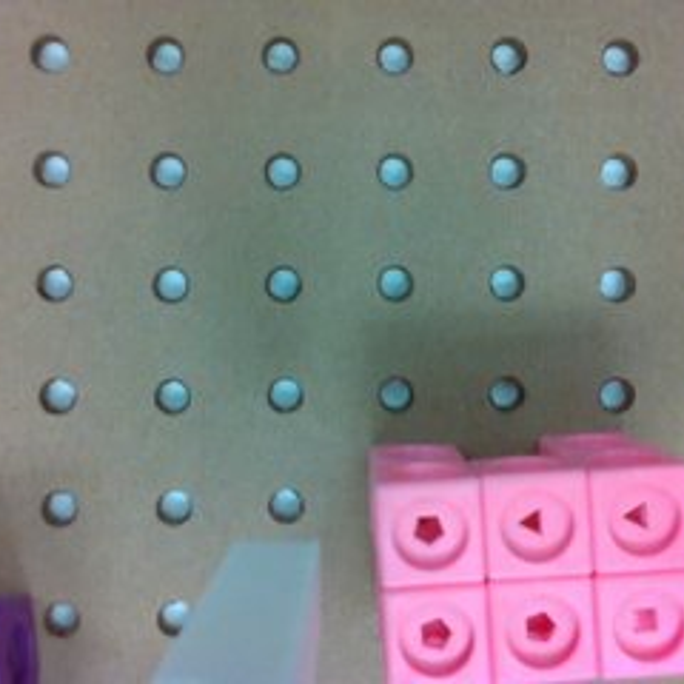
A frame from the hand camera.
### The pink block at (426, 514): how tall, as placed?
4.1 cm

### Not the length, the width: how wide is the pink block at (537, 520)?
1.9 cm

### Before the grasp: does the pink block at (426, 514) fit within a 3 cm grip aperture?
Yes

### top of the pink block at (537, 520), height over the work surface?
4.1 cm

